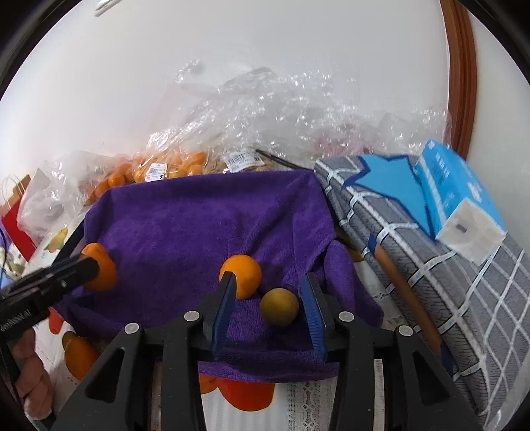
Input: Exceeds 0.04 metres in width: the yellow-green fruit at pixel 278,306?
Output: no
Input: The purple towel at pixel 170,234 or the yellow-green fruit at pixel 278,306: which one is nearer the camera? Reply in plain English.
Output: The yellow-green fruit is nearer.
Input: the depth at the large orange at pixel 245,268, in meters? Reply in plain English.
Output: It's 0.143 metres away.
